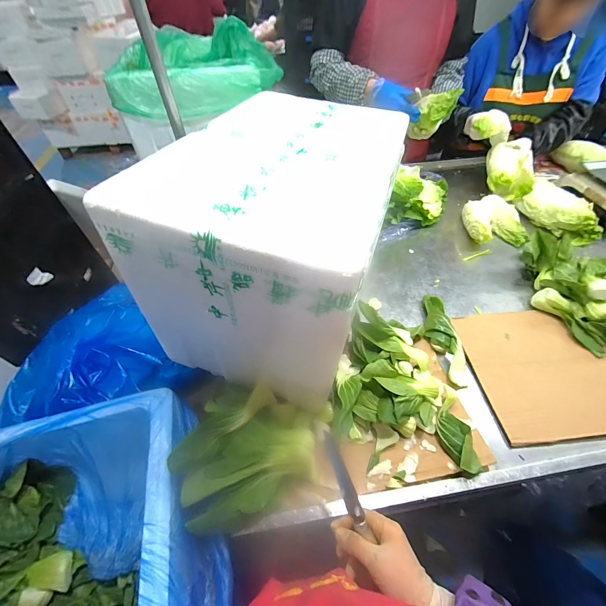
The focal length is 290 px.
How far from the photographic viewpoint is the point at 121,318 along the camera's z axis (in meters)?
0.744

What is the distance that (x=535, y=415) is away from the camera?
558 mm

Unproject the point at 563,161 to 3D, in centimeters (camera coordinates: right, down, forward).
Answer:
(96.1, -52.0, 108.3)

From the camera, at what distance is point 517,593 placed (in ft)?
2.771

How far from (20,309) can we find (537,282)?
161.8 cm

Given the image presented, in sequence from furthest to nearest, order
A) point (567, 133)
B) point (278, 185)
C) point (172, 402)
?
point (567, 133) > point (172, 402) > point (278, 185)

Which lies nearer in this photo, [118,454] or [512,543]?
[118,454]

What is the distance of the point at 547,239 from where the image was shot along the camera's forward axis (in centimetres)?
71.0

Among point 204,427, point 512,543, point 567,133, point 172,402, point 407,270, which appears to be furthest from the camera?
point 567,133

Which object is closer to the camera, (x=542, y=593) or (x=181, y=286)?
(x=181, y=286)

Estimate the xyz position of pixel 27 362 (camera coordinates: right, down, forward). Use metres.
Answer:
(-0.681, 0.147, 0.727)

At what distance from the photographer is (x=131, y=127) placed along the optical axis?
36.25 inches

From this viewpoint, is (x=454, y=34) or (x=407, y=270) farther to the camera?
(x=454, y=34)

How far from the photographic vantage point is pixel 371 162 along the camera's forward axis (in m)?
0.454

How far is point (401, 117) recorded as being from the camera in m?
0.593

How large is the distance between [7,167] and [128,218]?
116.1 cm

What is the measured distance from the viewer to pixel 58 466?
578mm

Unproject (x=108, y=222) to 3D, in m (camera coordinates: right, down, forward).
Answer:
(-0.229, -0.095, 0.345)

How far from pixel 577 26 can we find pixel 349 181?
103.7cm

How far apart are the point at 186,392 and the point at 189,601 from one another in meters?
0.467

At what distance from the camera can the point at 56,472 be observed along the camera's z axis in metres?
0.579

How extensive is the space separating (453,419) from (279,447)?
0.305m

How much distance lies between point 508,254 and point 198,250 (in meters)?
0.878
